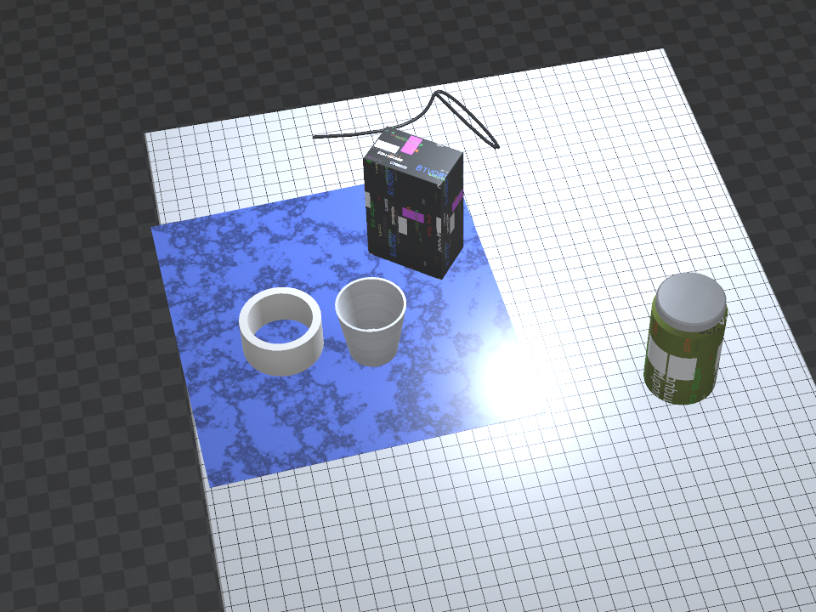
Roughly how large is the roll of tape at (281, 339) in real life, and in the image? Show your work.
Actual size: about 10.6 cm
Edges: (276, 287), (285, 375)
Apparent size = sqrt((285 - 276)^2 + (375 - 287)^2) = 88 px
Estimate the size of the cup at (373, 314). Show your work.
Actual size: about 10.2 cm
Edges: (361, 277), (389, 361)
Apparent size = sqrt((389 - 361)^2 + (361 - 277)^2) = 89 px
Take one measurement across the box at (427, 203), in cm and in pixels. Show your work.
Actual size: about 11.6 cm
Edges: (365, 203), (463, 203)
Apparent size = 463 - 365 = 98 px
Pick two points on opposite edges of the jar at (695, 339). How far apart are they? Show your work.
Actual size: about 8.0 cm
Edges: (649, 334), (721, 343)
Apparent size = sqrt((721 - 649)^2 + (343 - 334)^2) = 73 px
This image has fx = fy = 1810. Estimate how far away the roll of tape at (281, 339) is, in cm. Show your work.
Distance = focal length * actual size / apparent size = 1810 * 10.6 / 88 = 218.0 cm
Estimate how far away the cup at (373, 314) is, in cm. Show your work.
Distance = focal length * actual size / apparent size = 1810 * 10.2 / 89 = 207.4 cm
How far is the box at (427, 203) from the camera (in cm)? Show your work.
Distance = focal length * actual size / apparent size = 1810 * 11.6 / 98 = 214.2 cm
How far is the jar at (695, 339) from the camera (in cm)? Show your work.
Distance = focal length * actual size / apparent size = 1810 * 8.0 / 73 = 198.4 cm
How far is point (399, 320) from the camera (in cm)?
205.2
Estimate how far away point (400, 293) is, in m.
2.076
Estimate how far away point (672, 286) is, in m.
1.986
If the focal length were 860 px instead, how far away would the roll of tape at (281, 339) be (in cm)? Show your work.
Distance = focal length * actual size / apparent size = 860 * 10.6 / 88 = 103.6 cm
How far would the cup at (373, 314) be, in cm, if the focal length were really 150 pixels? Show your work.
Distance = focal length * actual size / apparent size = 150 * 10.2 / 89 = 17.2 cm
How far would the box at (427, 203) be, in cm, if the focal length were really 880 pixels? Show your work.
Distance = focal length * actual size / apparent size = 880 * 11.6 / 98 = 104.2 cm
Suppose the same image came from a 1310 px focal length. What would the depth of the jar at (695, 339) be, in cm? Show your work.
Distance = focal length * actual size / apparent size = 1310 * 8.0 / 73 = 143.6 cm
